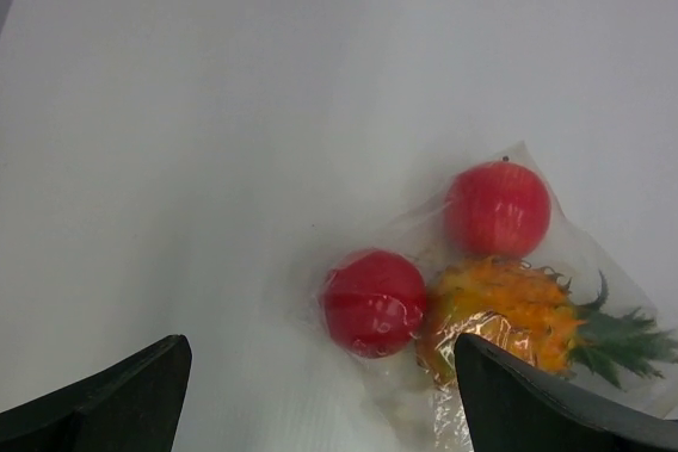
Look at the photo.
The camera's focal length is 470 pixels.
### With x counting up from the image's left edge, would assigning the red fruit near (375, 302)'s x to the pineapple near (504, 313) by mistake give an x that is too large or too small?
too small

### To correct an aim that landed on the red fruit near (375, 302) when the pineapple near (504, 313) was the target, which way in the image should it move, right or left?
right

